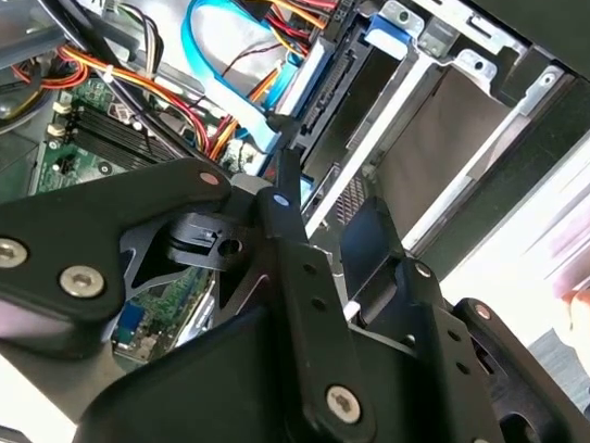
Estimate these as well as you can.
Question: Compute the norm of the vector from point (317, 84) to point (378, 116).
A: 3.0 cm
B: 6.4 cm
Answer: A: 3.0 cm

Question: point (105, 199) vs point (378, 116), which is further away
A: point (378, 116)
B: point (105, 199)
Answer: A: point (378, 116)

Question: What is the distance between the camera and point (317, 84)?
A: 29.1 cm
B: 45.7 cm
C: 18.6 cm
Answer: C: 18.6 cm

